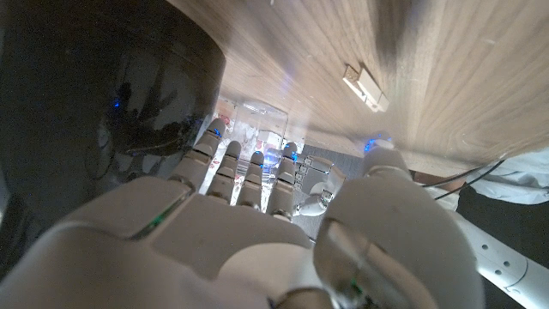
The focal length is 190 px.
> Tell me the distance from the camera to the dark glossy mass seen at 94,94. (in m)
0.125 meters, roughly.
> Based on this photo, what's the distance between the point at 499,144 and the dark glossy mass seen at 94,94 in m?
That's roughly 0.380 meters.
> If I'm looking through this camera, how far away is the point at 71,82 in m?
Roughly 0.120 meters.
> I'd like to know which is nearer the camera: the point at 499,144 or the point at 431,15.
It's the point at 431,15.
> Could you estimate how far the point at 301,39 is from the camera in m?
Around 0.128 meters.
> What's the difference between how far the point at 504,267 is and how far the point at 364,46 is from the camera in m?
0.176 meters, approximately.
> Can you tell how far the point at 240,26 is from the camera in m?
Roughly 0.134 meters from the viewpoint.
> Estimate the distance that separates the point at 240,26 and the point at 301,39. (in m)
Close to 0.044 meters.
